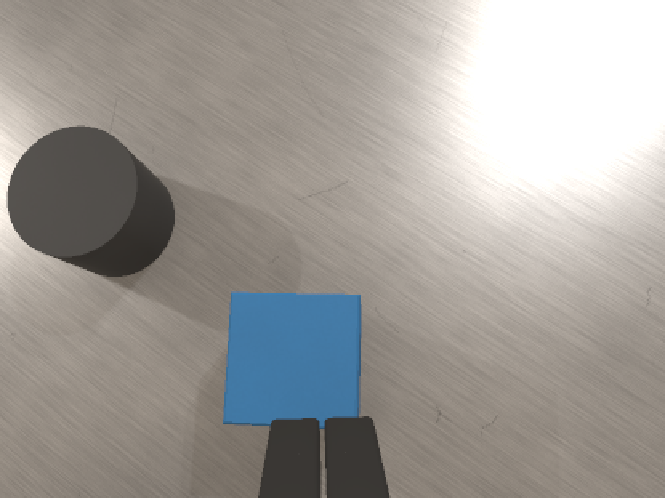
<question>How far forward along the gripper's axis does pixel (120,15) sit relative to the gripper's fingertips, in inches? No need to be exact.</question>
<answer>about 5 in</answer>
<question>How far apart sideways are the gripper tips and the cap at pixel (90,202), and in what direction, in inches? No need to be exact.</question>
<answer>left 3 in</answer>
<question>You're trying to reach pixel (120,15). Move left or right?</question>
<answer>left</answer>
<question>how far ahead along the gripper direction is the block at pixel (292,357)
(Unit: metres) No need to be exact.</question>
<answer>about 0.03 m</answer>
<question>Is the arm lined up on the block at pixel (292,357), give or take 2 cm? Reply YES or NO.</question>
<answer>YES</answer>
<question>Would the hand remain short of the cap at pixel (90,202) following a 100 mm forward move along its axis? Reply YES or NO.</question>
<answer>NO</answer>
